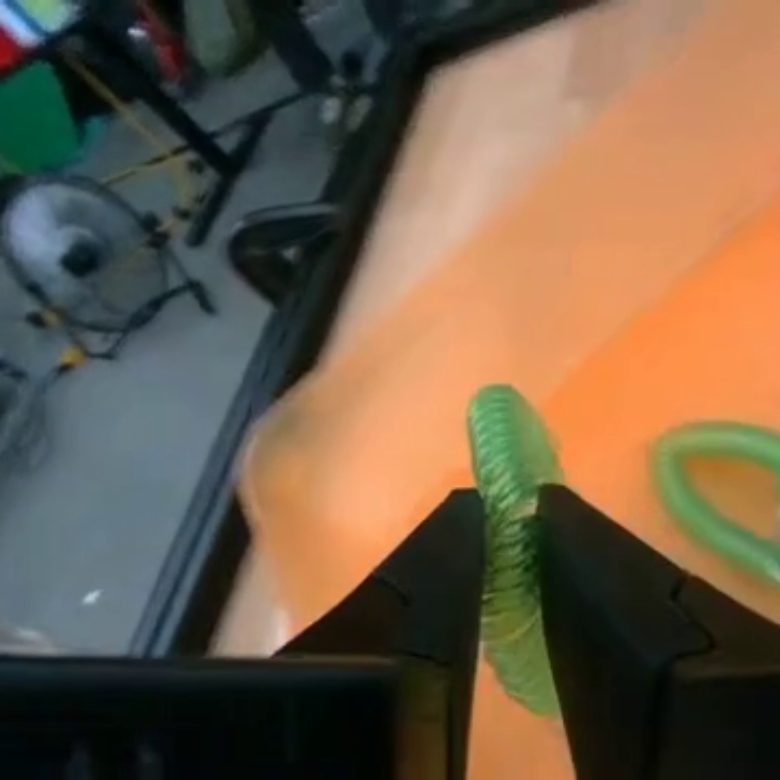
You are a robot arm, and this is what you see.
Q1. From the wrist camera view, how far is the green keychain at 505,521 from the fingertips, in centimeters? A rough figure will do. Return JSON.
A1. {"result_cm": 1}

